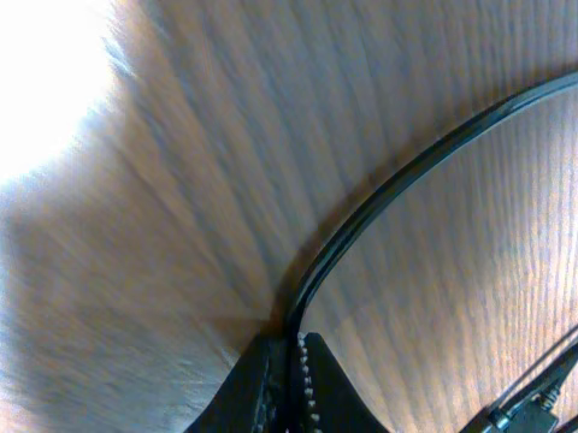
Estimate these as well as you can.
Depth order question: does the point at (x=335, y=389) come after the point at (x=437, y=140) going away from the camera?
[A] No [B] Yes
A
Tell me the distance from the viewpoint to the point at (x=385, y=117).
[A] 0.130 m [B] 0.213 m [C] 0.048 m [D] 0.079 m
D
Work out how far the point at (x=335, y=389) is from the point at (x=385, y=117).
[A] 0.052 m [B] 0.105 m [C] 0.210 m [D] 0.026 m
A
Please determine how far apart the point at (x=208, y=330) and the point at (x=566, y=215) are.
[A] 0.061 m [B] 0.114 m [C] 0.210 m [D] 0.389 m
B
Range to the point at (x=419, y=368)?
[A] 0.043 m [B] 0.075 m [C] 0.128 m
C
